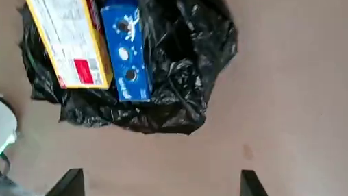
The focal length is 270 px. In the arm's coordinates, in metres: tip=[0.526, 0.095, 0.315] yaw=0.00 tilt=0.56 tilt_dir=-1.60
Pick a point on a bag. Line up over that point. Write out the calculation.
Bag: pixel (184, 42)
Spot straight below the gripper: (176, 12)
Gap right in the picture ≈ 0.009 m
Gap up in the picture ≈ -0.041 m
Picture right, in the arm's axes = (cos(yaw), sin(yaw)) = (cos(0.00), sin(0.00)) = (1.000, 0.000)
Picture up, in the arm's axes = (-sin(yaw), cos(yaw)) = (0.000, 1.000)
Move = gap right × picture right + gap up × picture up = 0.009 × (1.000, 0.000) + (-0.041) × (0.000, 1.000) = (0.009, -0.041) m
New position = tip + move = (0.526, 0.095) + (0.009, -0.041) = (0.535, 0.054) m
Distance to move = √(0.009² + (-0.041)²) = 0.042 m
Lined up to begin with (within 0.02 m)? 0.042 ≥ 0.02, so no
